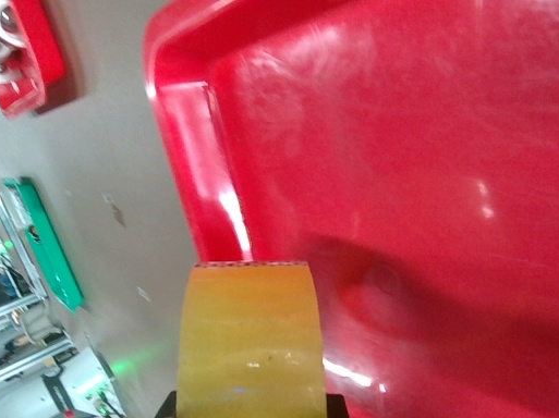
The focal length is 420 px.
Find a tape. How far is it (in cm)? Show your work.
Location: (253, 381)
Edge pixels: (177, 394), (325, 391)
Size in pixels = √((325 − 177)² + (394 − 391)²) = 148 px
Real size ≈ 4.9 cm
Distance = focal length × real size / size in pixels = 420 × 4.9 / 148 = 13.9 cm
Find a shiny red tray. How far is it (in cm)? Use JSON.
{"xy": [426, 196], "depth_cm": 16.3}
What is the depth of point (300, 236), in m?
0.236
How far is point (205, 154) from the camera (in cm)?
25.3
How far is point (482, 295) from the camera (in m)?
0.161
